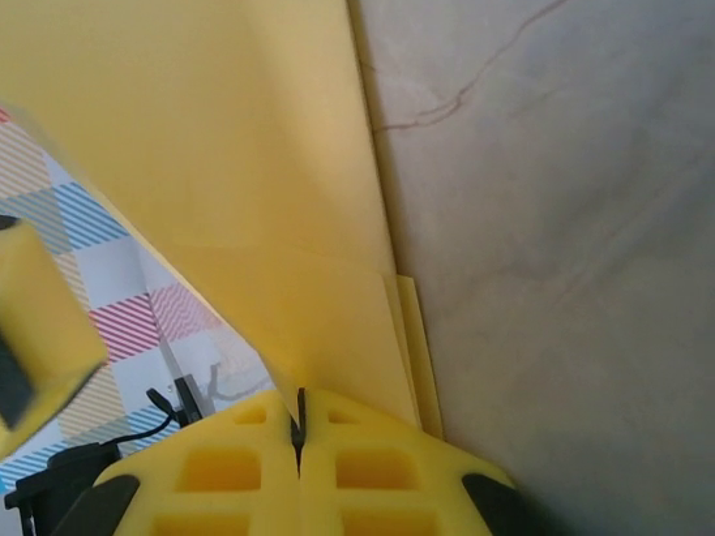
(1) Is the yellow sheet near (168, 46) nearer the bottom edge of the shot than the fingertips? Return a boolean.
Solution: False
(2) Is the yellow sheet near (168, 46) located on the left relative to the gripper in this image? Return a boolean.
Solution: True
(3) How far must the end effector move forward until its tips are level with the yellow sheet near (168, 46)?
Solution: 0.021 m
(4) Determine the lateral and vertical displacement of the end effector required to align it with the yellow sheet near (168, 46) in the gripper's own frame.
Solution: 0.022 m to the left and 0.062 m up
